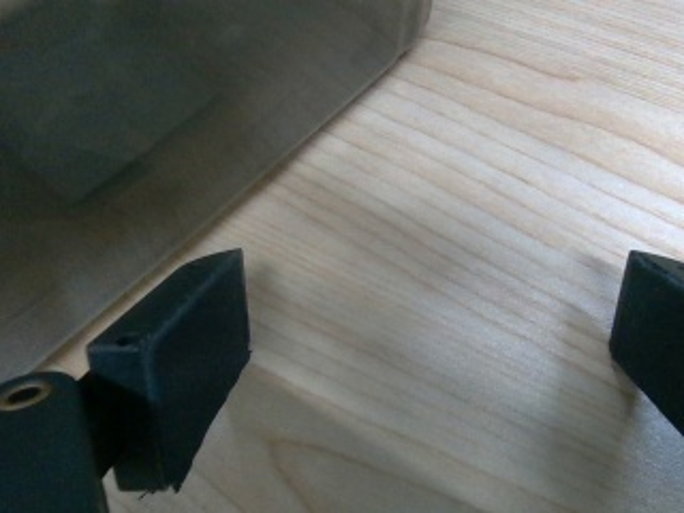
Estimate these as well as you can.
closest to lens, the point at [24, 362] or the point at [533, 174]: the point at [24, 362]
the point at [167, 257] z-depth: 4 inches
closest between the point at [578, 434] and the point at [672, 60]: the point at [578, 434]
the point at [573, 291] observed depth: 4 inches
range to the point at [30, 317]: 3 inches
